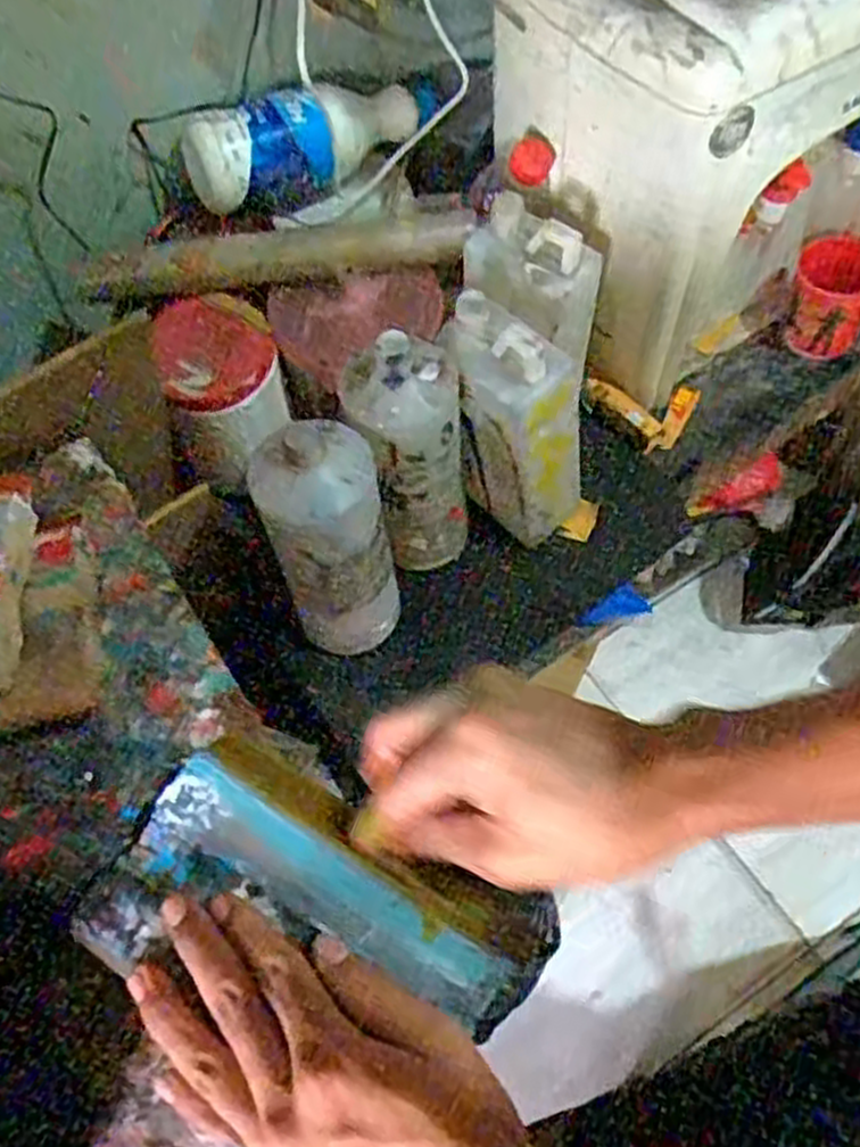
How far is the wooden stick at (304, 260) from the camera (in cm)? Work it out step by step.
Opposite edges: (87, 278), (472, 231)
Actual size ~ 30.5 cm
Size in the image = sqrt((472 - 87)**2 + (278 - 231)**2) = 388 px
Focal length ~ 920 px
Distance = focal length * actual size / size in the image = 920 * 30.5 / 388 = 72.3 cm
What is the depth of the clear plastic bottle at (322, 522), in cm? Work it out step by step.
Opposite edges: (290, 422), (378, 645)
Actual size ~ 17.5 cm
Size in the image = sqrt((378 - 290)**2 + (645 - 422)**2) = 240 px
Distance = focal length * actual size / size in the image = 920 * 17.5 / 240 = 67.1 cm
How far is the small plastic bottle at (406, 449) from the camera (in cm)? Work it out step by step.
Opposite edges: (378, 336), (459, 558)
Actual size ~ 17.7 cm
Size in the image = sqrt((459 - 378)**2 + (558 - 336)**2) = 236 px
Distance = focal length * actual size / size in the image = 920 * 17.7 / 236 = 69.0 cm
